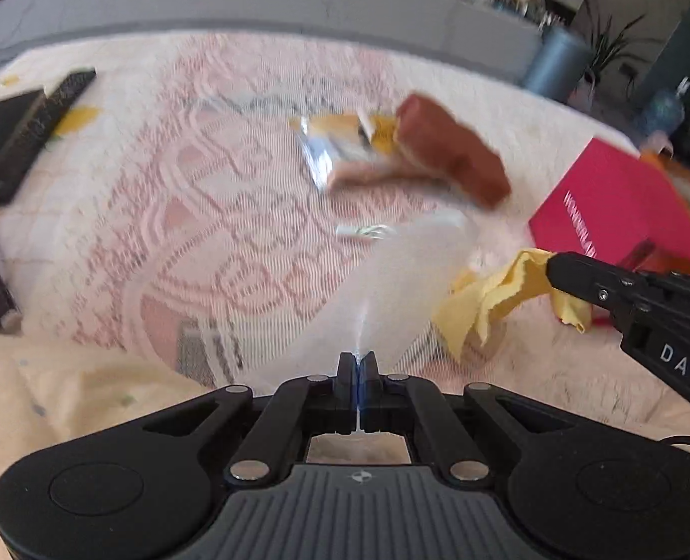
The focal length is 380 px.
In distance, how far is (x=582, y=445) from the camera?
0.06 m

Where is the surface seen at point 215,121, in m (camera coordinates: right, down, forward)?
(-0.126, -0.151, 0.321)

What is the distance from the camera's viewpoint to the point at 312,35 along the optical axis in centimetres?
133.9

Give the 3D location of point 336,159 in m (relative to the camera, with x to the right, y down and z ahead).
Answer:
(-0.007, -0.097, 0.289)

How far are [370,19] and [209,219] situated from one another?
154.8cm

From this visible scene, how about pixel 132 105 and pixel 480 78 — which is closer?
pixel 132 105

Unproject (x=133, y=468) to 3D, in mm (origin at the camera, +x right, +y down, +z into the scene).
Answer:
(-40, 35, 55)

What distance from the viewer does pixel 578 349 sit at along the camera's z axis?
0.27m

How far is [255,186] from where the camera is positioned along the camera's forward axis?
0.29 m

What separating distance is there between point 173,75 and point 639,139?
8.411 ft

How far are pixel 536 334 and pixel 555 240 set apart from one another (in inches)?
3.54

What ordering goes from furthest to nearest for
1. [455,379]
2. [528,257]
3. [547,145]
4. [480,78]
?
[480,78]
[547,145]
[455,379]
[528,257]

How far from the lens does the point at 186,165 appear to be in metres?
0.28

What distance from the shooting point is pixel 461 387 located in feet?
0.77

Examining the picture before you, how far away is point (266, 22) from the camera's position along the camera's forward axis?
1.33 m

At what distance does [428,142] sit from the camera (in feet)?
0.88

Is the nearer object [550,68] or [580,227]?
[580,227]

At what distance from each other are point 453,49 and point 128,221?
5.674 ft

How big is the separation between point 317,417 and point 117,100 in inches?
15.79

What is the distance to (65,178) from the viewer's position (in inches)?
10.01

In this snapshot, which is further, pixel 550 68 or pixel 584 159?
pixel 550 68

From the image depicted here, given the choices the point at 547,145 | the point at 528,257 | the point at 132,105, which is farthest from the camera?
the point at 547,145

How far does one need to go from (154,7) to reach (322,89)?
1.51m
